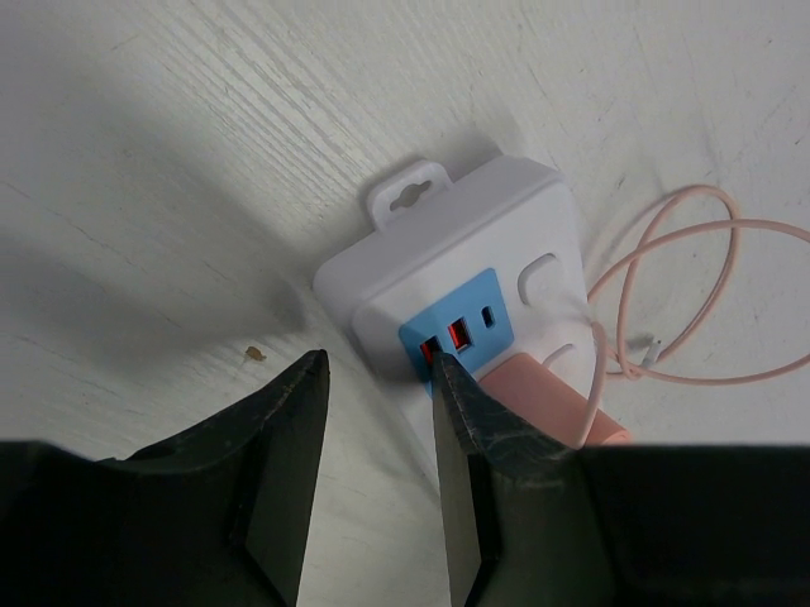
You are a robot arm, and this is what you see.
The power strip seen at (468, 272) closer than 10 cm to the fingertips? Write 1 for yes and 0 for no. 1
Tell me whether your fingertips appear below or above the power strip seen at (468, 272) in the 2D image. below
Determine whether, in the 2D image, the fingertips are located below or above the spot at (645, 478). above
